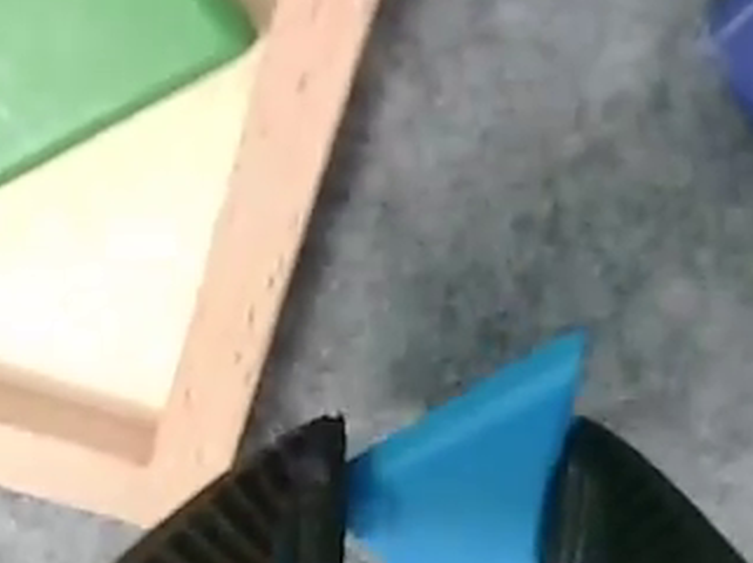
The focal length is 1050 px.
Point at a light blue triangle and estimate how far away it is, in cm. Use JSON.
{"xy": [467, 521], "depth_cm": 11.9}
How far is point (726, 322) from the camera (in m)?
0.13
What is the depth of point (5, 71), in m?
0.11
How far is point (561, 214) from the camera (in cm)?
12.6
